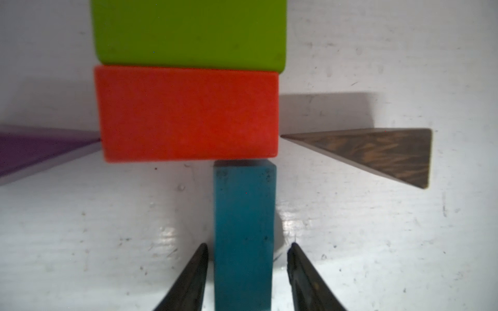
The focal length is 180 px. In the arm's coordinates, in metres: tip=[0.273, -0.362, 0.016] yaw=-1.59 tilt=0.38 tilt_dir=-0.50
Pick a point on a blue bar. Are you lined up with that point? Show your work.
Blue bar: pixel (243, 215)
Spot straight below the gripper: (248, 250)
Gap right in the image ≈ -0.003 m
Gap up in the image ≈ 0.026 m
Image right, in the arm's axes = (cos(yaw), sin(yaw)) = (cos(-1.59), sin(-1.59)) = (-0.019, -1.000)
Image up, in the arm's axes = (-sin(yaw), cos(yaw)) = (1.000, -0.019)
Move = gap right × image right + gap up × image up = -0.003 × (-0.019, -1.000) + 0.026 × (1.000, -0.019) = (0.026, 0.003) m
Goal = tip + move = (0.273, -0.362) + (0.026, 0.003) = (0.299, -0.359) m
Length of the move = √(0.026² + 0.003²) = 0.026 m
Lined up (within 0.02 m)? 0.026 ≥ 0.02, so no
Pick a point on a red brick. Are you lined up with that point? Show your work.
Red brick: pixel (185, 113)
Spot straight below the gripper: (248, 250)
Gap right in the image ≈ -0.025 m
Gap up in the image ≈ 0.068 m
Image right, in the arm's axes = (cos(yaw), sin(yaw)) = (cos(-1.59), sin(-1.59)) = (-0.019, -1.000)
Image up, in the arm's axes = (-sin(yaw), cos(yaw)) = (1.000, -0.019)
Move = gap right × image right + gap up × image up = -0.025 × (-0.019, -1.000) + 0.068 × (1.000, -0.019) = (0.068, 0.024) m
Goal = tip + move = (0.273, -0.362) + (0.068, 0.024) = (0.341, -0.338) m
Length of the move = √(0.068² + 0.024²) = 0.072 m
Lined up (within 0.02 m)? 0.072 ≥ 0.02, so no
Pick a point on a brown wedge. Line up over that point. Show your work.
Brown wedge: pixel (377, 153)
Spot straight below the gripper: (248, 250)
Gap right in the image ≈ 0.050 m
Gap up in the image ≈ 0.052 m
Image right, in the arm's axes = (cos(yaw), sin(yaw)) = (cos(-1.59), sin(-1.59)) = (-0.019, -1.000)
Image up, in the arm's axes = (-sin(yaw), cos(yaw)) = (1.000, -0.019)
Move = gap right × image right + gap up × image up = 0.050 × (-0.019, -1.000) + 0.052 × (1.000, -0.019) = (0.051, -0.051) m
Goal = tip + move = (0.273, -0.362) + (0.051, -0.051) = (0.324, -0.413) m
Length of the move = √(0.051² + (-0.051)²) = 0.072 m
Lined up to begin with (within 0.02 m)? 0.072 ≥ 0.02, so no
